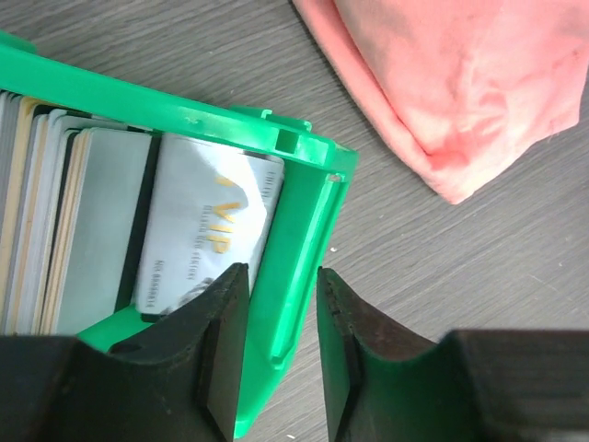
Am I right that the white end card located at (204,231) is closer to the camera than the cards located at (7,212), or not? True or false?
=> false
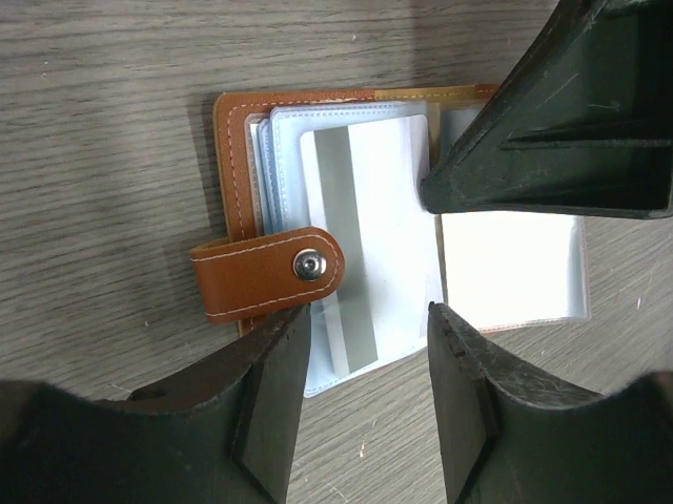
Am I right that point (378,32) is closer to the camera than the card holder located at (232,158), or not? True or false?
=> false
